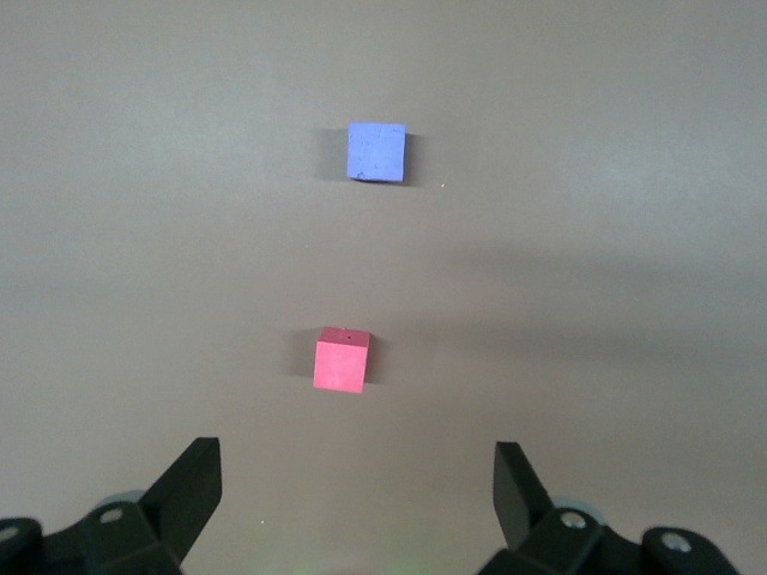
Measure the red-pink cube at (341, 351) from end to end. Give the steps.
True size ≈ 7.7 cm
Opposite edges: (337, 389), (345, 328)
Apparent size = √((345 - 337)² + (389 - 328)²) = 62 px
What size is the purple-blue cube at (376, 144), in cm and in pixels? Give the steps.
True size ≈ 5.9 cm
Opposite edges: (375, 180), (377, 123)
Apparent size = √((377 - 375)² + (180 - 123)²) = 57 px
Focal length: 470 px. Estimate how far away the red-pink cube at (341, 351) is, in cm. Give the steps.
Distance from the camera = focal length · true size / apparent size = 470 · 7.7 / 62 = 58.4 cm
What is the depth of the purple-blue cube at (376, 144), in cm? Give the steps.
Distance from the camera = focal length · true size / apparent size = 470 · 5.9 / 57 = 48.6 cm
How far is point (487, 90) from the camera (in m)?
0.544
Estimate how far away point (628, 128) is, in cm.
55.1
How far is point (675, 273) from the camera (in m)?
0.586
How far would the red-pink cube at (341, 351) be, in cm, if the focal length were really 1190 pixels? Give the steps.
Distance from the camera = focal length · true size / apparent size = 1190 · 7.7 / 62 = 147.8 cm
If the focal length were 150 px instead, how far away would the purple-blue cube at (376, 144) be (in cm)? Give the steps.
Distance from the camera = focal length · true size / apparent size = 150 · 5.9 / 57 = 15.5 cm
